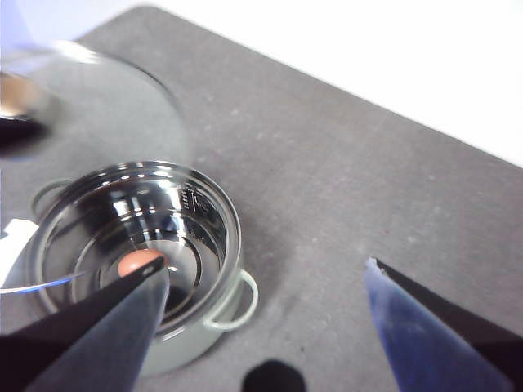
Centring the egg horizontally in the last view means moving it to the right.
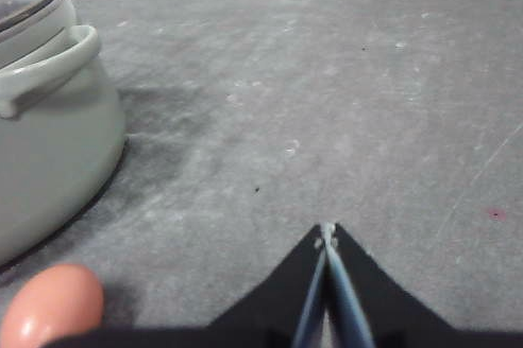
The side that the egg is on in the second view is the left.
